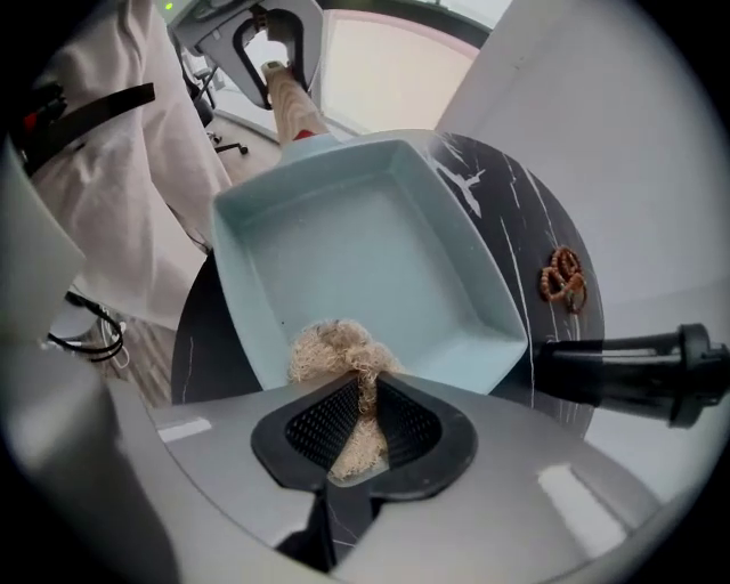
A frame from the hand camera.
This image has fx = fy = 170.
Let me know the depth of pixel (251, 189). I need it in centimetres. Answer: Close to 9.8 centimetres.
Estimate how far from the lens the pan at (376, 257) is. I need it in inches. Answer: 5.2 inches, roughly.
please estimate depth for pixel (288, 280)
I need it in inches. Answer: Around 4.7 inches.
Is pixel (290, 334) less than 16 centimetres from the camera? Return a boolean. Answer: True
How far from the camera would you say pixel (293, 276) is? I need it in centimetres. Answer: I'd estimate 12.0 centimetres.
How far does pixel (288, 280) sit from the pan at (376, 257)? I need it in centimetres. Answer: About 6.9 centimetres apart.
